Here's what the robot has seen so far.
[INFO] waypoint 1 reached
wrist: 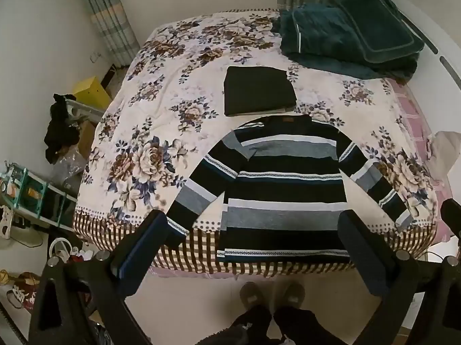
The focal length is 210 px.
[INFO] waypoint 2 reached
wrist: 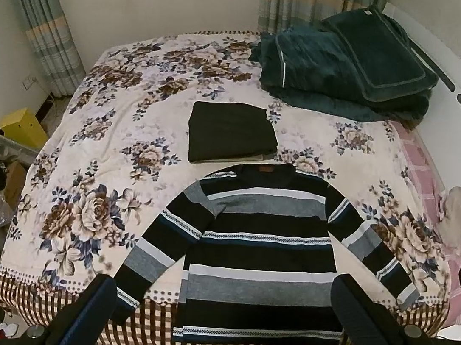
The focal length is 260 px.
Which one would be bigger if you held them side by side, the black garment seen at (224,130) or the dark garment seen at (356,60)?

The dark garment

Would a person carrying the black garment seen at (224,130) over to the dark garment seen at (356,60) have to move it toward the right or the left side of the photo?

Right

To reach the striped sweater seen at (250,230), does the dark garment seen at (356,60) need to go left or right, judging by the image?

Left

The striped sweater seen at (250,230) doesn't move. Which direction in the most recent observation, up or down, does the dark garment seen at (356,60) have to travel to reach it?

Down

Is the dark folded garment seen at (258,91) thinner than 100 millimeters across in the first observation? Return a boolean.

False

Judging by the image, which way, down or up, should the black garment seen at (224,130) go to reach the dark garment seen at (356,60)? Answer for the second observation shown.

Up

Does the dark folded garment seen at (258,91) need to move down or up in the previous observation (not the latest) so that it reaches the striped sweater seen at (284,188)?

Down

